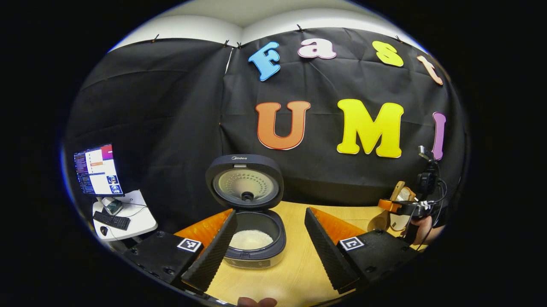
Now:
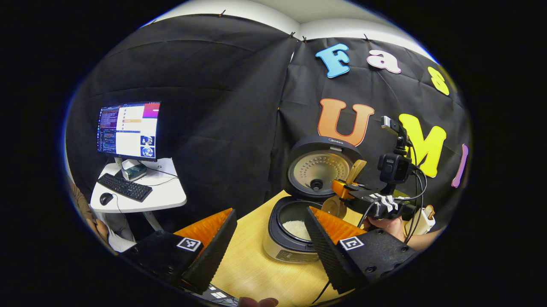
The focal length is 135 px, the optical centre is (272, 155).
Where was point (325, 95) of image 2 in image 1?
[260, 100]
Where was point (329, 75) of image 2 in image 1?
[261, 78]
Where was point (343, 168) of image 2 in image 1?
[261, 179]
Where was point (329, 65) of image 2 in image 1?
[261, 67]
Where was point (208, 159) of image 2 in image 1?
[169, 184]
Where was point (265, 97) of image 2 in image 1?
[204, 115]
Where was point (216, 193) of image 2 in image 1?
[187, 214]
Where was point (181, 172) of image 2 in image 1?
[149, 201]
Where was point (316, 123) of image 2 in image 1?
[255, 130]
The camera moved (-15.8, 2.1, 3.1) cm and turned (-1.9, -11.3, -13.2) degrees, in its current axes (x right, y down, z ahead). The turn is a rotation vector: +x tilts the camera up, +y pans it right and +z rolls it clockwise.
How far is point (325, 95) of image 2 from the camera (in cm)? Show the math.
Match in image 1: (260, 100)
Lens distortion: too large to triangulate
Depth by eye ≈ 70.2 cm
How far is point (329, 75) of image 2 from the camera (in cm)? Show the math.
Match in image 1: (261, 78)
Lens distortion: too large to triangulate
Depth by eye ≈ 66.5 cm
